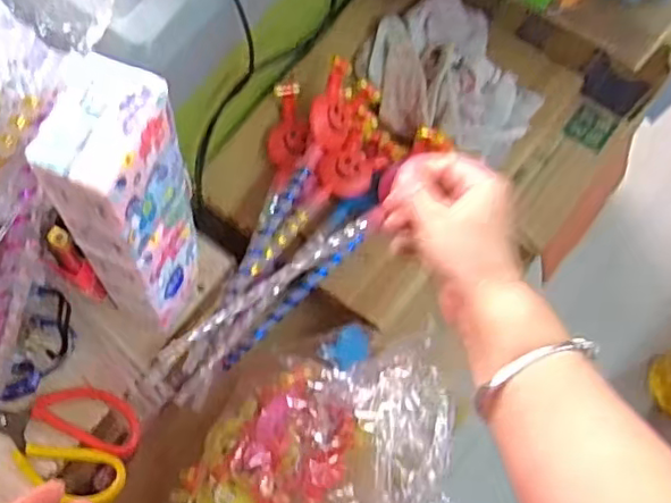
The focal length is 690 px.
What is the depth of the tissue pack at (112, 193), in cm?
49.0
